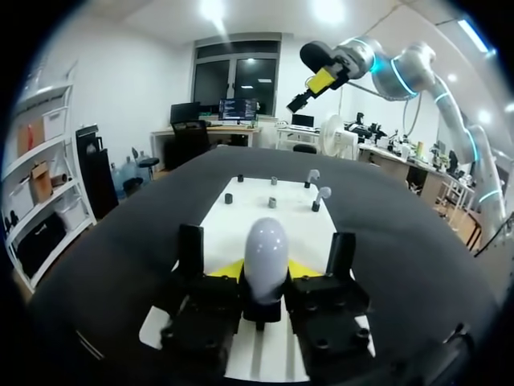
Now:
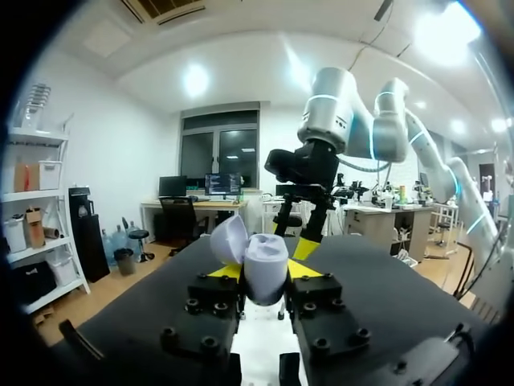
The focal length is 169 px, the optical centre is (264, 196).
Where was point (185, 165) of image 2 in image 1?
[198, 91]
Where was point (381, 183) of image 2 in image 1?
[399, 135]
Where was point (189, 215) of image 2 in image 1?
[201, 141]
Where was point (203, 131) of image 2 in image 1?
[218, 59]
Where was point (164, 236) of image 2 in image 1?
[174, 162]
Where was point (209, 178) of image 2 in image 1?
[223, 103]
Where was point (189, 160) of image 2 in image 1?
[202, 87]
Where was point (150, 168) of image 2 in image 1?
[161, 98]
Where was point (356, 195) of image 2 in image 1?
[374, 138]
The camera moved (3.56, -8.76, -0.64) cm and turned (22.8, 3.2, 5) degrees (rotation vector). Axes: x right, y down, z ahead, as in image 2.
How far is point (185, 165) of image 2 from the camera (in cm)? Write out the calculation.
Match in image 1: (198, 91)
Lens distortion: too large to triangulate
Estimated depth ≈ 306.1 cm
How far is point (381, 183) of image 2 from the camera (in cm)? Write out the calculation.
Match in image 1: (399, 135)
Lens distortion: too large to triangulate
Estimated depth ≈ 220.2 cm
